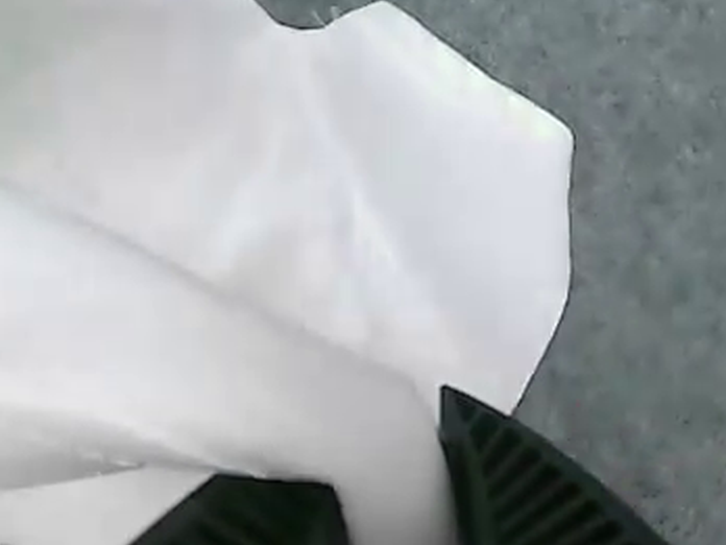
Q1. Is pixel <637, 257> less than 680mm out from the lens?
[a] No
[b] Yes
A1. [b] Yes

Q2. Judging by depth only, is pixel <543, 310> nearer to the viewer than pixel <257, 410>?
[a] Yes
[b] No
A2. [b] No

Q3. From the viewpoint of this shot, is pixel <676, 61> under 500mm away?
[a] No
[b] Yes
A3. [b] Yes

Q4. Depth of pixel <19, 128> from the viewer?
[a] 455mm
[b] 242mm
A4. [b] 242mm

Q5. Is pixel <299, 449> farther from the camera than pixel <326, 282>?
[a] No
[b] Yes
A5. [a] No

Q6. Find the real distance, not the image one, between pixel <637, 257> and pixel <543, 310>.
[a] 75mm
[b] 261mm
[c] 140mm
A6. [a] 75mm

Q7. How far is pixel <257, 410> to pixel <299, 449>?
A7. 7mm

